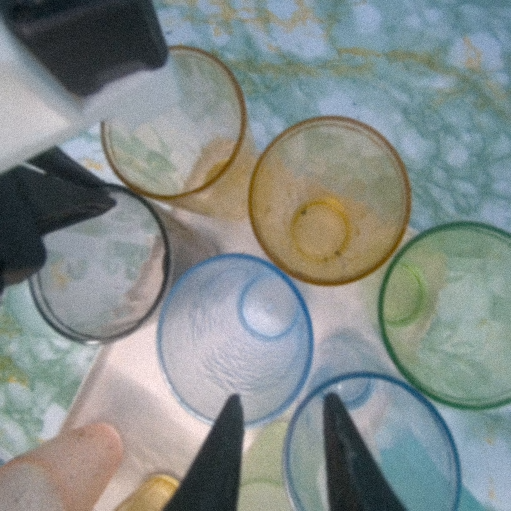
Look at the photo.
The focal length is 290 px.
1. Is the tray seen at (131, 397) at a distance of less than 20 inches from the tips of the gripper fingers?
Yes
